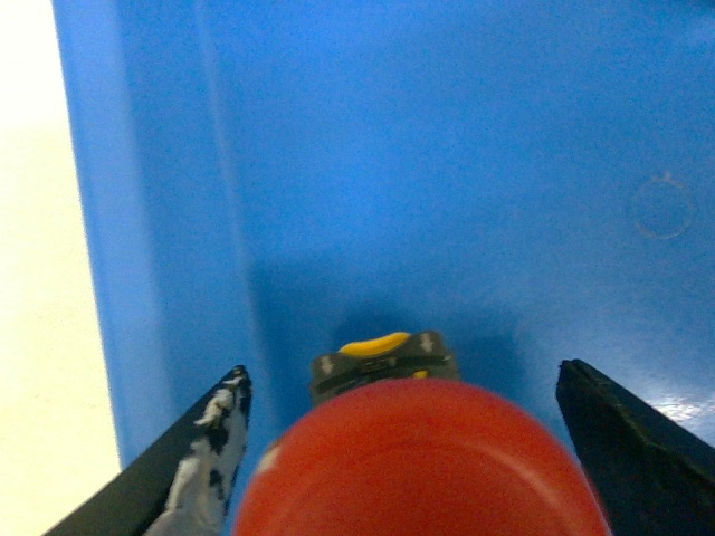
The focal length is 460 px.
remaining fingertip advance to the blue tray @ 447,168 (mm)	40
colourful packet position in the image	No colourful packet in this image.
